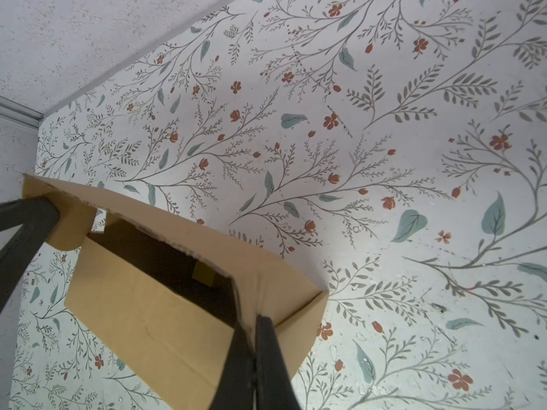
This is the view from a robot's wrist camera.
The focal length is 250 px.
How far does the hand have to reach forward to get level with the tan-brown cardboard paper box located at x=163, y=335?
27 mm
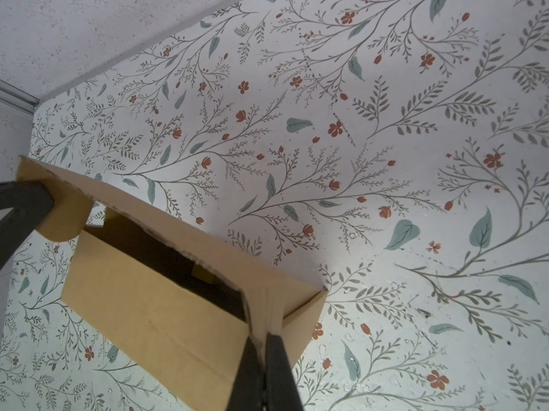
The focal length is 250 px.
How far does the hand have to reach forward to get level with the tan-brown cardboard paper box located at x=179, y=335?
28 mm
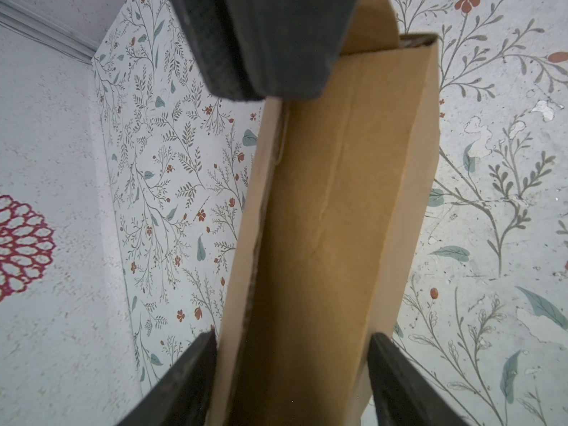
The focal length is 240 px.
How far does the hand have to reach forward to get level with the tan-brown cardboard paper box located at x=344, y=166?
11 mm
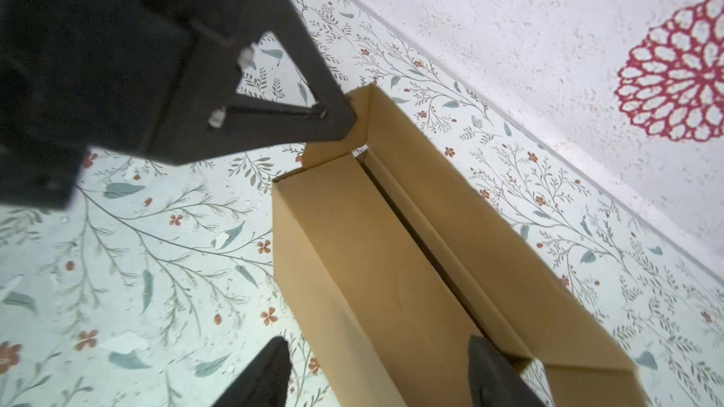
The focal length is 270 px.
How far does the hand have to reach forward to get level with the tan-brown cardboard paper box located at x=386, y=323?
25 mm
